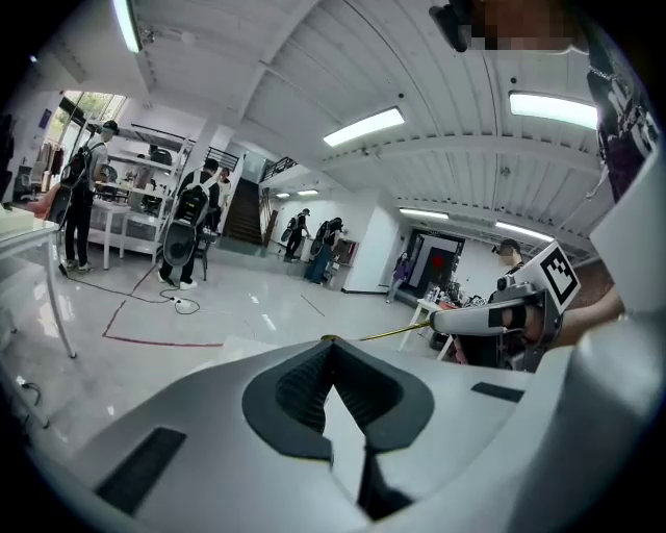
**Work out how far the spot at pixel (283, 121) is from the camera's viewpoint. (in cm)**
216.6 cm

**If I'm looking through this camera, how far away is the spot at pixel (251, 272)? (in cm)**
312.5 cm

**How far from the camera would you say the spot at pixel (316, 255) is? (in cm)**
370.6 cm

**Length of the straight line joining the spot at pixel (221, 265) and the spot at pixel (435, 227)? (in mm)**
5745 mm

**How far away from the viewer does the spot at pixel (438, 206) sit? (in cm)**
321.6 cm

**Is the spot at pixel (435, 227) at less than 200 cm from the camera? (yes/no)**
No

